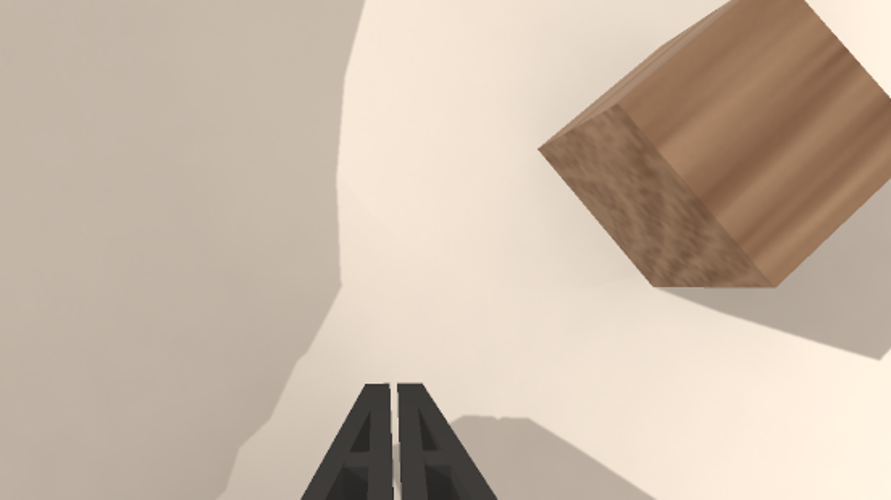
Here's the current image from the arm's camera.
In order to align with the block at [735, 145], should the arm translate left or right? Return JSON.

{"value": "right"}

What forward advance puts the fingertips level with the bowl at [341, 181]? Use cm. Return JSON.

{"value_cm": 2.5}

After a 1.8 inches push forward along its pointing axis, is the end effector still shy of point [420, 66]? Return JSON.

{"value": false}

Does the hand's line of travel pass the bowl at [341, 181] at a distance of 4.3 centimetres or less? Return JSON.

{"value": true}

